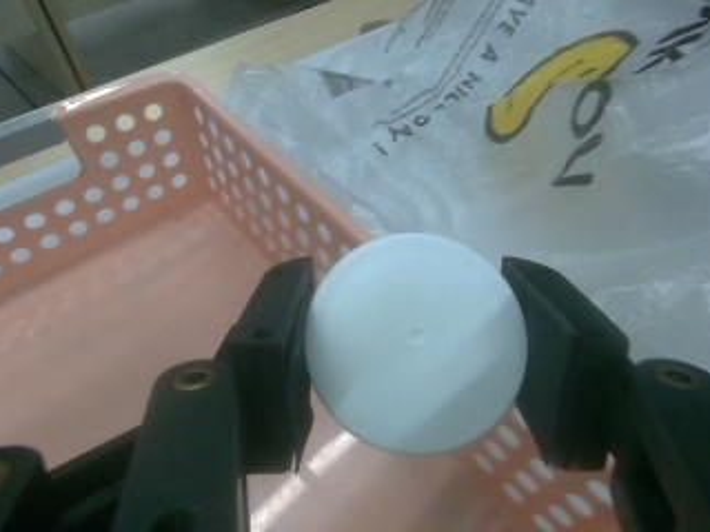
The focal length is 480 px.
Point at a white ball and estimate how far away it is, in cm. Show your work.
Pixel: (416, 324)
Edge pixels: (417, 233), (417, 453)
Apparent size = 453 - 233 = 220 px
Physical size ≈ 3.4 cm
Distance from the camera = focal length · physical size / apparent size = 480 · 3.4 / 220 = 7.4 cm
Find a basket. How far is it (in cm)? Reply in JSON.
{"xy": [83, 291], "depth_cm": 25.8}
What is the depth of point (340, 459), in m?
0.215
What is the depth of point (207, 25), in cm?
169.5
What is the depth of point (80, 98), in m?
0.229
